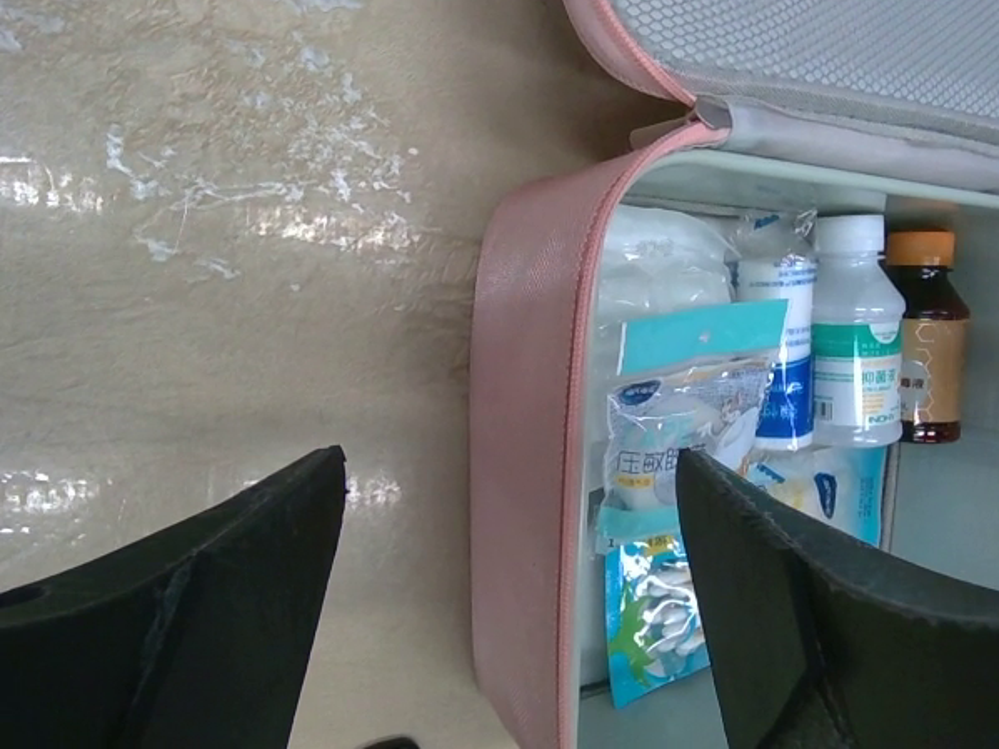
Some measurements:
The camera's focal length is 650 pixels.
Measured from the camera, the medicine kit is 0.211 meters away.
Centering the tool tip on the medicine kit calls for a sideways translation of 0.111 meters right.
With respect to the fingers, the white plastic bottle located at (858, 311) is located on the right.
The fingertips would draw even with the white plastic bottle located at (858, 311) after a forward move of 0.113 meters.
